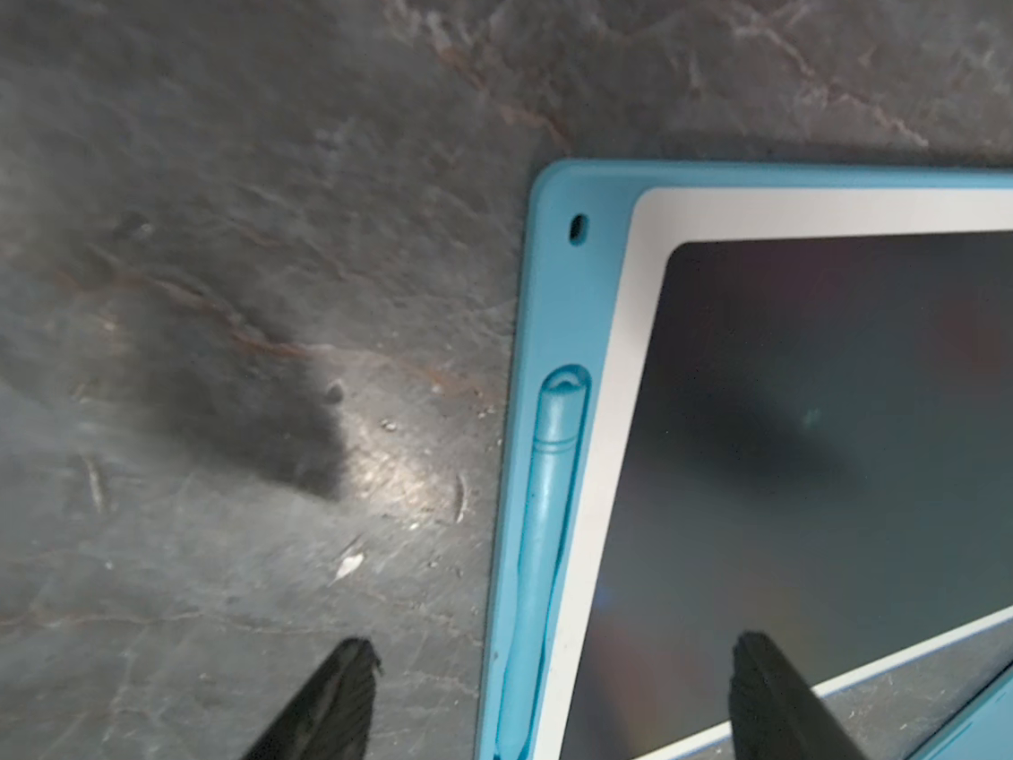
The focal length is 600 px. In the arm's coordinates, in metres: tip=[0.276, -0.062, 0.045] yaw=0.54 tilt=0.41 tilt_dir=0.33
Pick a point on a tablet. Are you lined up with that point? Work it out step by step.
Tablet: at (861, 382)
Going straight down, the gripper lands at: (481, 518)
Gap right in the picture ≈ 0.094 m
Gap up in the picture ≈ 0.009 m
Picture right, in the arm's axes = (cos(yaw), sin(yaw)) = (cos(0.54), sin(0.54)) = (0.858, 0.514)
Picture up, in the arm's axes = (-sin(yaw), cos(yaw)) = (-0.514, 0.858)
Move = gap right × picture right + gap up × picture up = 0.094 × (0.858, 0.514) + 0.009 × (-0.514, 0.858) = (0.076, 0.056) m
New position = tip + move = (0.276, -0.062) + (0.076, 0.056) = (0.352, -0.006) m
Length of the move = √(0.076² + 0.056²) = 0.094 m
Lined up (within 0.02 m)? 0.094 ≥ 0.02, so no
